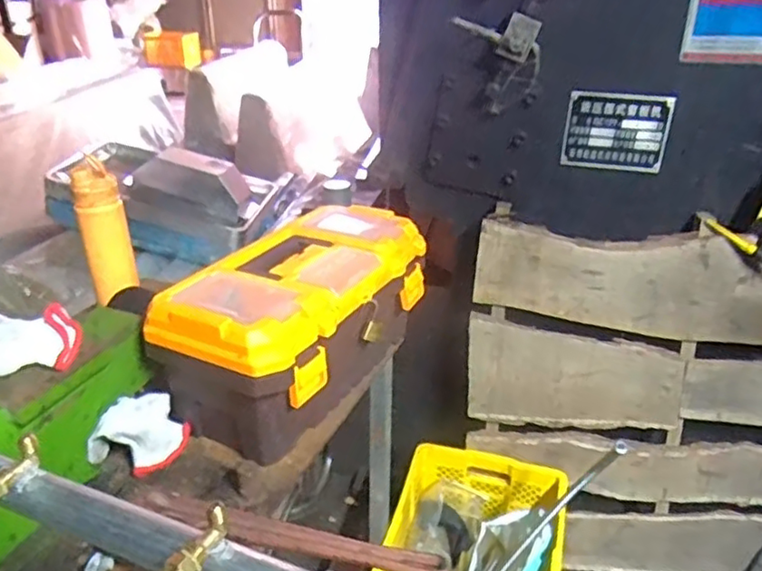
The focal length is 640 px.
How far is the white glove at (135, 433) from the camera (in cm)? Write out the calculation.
Opposite edges: (87, 439), (189, 439)
Actual size ≈ 12.7 cm
Apparent size = 189 - 87 = 102 px
Distance from the camera = focal length × actual size / apparent size = 640 × 12.7 / 102 = 79.7 cm
